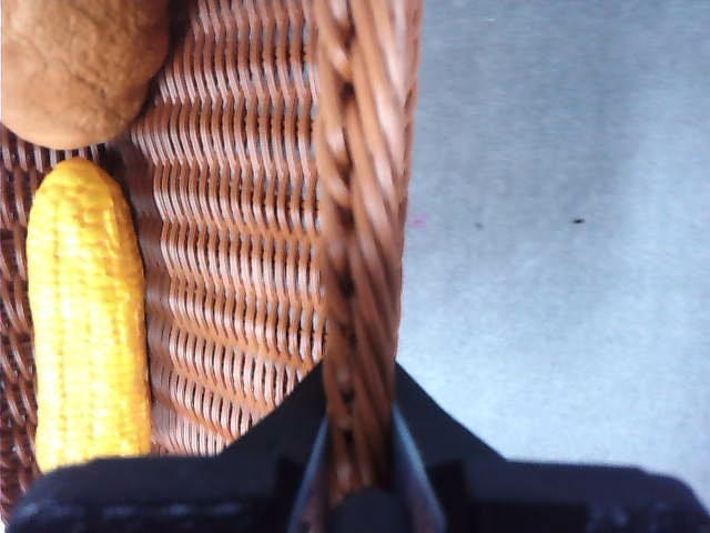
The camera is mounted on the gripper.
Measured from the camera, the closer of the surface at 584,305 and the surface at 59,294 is the surface at 59,294.
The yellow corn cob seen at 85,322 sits 189 mm from the camera.
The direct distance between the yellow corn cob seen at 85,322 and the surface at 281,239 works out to 84 mm.
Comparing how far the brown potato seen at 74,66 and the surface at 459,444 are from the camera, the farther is the brown potato seen at 74,66.
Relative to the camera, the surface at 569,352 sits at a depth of 290 mm.
